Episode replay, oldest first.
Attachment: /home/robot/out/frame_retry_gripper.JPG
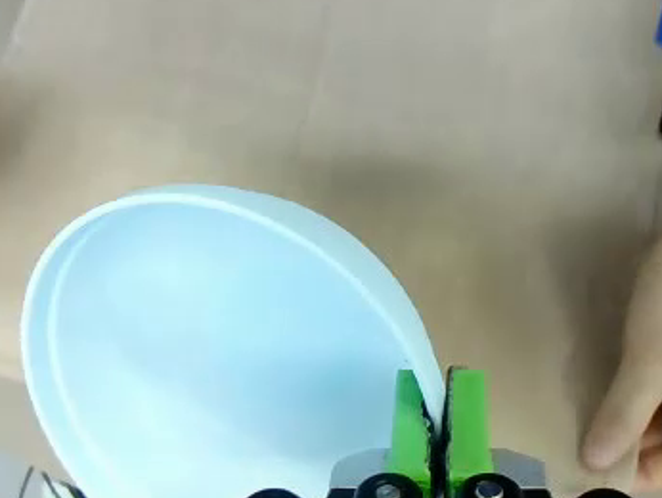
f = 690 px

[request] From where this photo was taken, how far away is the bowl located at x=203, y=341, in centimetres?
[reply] 17.7 centimetres.
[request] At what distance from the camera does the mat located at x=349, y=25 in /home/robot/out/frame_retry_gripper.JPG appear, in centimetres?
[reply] 38.4 centimetres.
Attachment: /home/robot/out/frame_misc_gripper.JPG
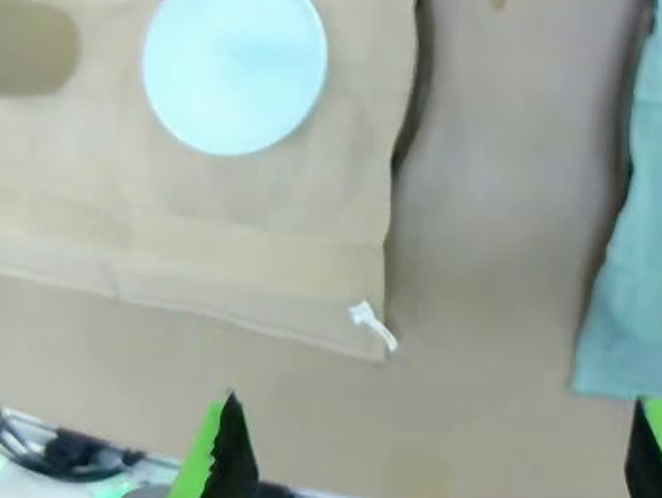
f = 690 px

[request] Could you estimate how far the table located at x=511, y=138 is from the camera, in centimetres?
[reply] 42.5 centimetres.
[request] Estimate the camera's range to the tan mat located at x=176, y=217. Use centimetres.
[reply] 47.0 centimetres.
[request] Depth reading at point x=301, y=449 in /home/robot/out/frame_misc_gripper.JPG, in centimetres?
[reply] 49.1 centimetres.
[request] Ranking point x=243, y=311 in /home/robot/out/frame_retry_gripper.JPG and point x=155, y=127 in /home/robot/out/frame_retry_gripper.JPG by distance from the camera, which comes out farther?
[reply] Point x=155, y=127 in /home/robot/out/frame_retry_gripper.JPG.
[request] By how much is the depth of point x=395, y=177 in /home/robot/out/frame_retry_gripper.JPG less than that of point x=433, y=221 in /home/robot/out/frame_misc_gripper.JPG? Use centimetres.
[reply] 5.9 centimetres.
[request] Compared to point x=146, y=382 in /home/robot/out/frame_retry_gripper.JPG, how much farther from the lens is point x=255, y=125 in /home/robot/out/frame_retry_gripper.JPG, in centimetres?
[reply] 22.4 centimetres.
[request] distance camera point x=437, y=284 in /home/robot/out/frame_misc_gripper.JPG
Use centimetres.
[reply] 45.0 centimetres.
